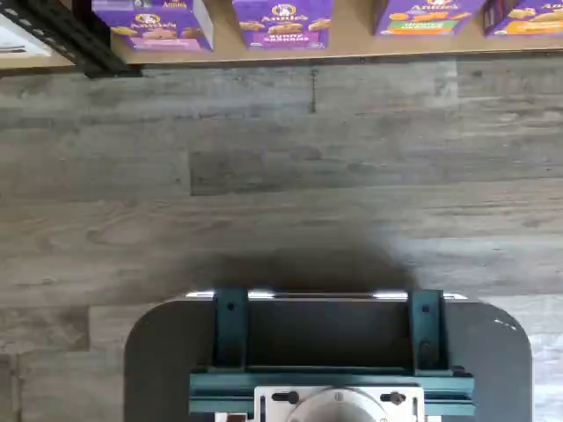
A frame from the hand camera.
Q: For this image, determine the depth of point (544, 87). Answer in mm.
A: ~982 millimeters
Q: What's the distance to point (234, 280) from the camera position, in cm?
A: ~98.9 centimeters
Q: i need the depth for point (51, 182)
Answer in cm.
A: ~100.1 centimeters
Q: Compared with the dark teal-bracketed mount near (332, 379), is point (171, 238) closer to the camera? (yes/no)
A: no
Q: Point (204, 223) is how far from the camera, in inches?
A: ~39.1 inches
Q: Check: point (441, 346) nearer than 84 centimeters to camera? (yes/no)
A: yes
